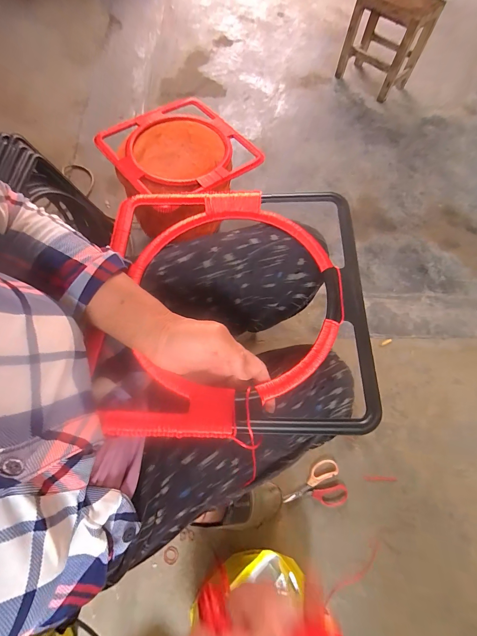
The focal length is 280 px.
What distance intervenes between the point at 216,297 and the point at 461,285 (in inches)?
37.70

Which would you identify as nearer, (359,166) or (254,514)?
(254,514)

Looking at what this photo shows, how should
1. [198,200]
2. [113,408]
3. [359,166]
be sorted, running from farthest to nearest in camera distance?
[359,166], [198,200], [113,408]

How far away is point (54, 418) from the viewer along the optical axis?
0.222 metres

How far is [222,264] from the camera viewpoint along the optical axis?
368 mm

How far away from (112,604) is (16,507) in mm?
619

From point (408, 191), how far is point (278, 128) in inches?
22.02

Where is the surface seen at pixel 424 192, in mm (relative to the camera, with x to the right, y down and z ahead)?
(700, -472, 1054)

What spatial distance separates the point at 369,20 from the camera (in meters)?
1.050

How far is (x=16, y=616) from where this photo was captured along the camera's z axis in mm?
181

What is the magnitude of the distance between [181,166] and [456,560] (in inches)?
43.57

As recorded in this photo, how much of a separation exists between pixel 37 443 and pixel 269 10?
96.23 inches

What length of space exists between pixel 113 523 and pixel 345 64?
180.0 centimetres

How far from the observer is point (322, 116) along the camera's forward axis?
1.012 m

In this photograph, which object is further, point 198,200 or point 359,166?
point 359,166

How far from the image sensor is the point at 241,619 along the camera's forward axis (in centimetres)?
25.0

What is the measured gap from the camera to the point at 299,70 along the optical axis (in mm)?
1286

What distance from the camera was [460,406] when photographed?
0.739 metres

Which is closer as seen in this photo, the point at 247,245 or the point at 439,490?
the point at 247,245

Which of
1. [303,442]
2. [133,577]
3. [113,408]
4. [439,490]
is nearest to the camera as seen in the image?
[113,408]

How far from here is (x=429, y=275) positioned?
94.0 centimetres

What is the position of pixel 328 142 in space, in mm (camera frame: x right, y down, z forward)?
(339, -664, 1062)

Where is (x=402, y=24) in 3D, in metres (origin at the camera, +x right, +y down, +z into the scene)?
(0.607, -1.088, 1.035)
